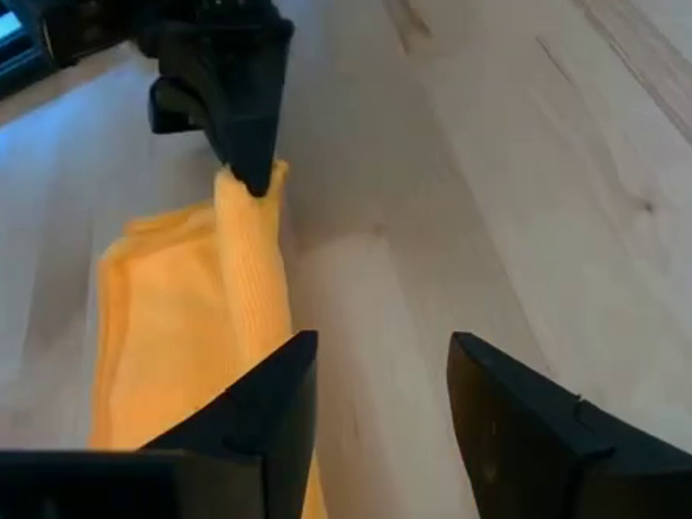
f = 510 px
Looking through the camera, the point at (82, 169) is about 15 in away.
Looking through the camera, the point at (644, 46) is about 10 in away.
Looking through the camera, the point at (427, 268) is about 9 in away.
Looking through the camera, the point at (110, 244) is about 13 in away.
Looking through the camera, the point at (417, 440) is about 8 in away.
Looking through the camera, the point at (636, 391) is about 7 in away.
